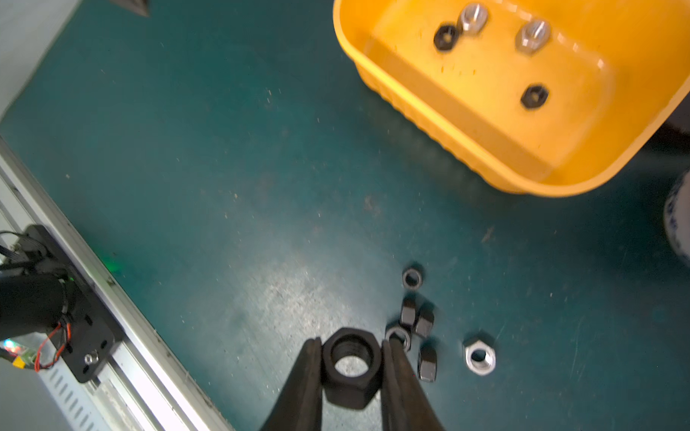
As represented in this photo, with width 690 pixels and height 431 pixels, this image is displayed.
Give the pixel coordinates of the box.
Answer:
[447,119]

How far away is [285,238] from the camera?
0.275m

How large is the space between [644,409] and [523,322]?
0.101 meters

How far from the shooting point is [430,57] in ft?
0.864

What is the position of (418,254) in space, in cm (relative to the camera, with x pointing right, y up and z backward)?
(7.1, -3.5, -24.7)

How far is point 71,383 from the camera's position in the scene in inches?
11.94

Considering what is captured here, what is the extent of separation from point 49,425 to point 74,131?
1.122ft

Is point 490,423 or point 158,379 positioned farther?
point 158,379

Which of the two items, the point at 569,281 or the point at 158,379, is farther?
the point at 158,379

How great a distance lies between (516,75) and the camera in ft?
0.804

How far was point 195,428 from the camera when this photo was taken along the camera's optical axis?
0.890ft

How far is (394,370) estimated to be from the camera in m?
0.078

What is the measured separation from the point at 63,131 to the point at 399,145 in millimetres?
459

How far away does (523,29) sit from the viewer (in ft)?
0.788

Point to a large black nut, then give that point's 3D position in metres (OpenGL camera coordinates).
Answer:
(352, 395), at (0.002, -0.052, -0.079)

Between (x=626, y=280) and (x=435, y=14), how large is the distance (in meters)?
0.293

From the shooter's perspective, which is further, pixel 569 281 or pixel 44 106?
pixel 44 106

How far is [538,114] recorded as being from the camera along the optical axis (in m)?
0.238

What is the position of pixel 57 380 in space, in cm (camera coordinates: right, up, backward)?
(-34.5, -18.4, -30.7)
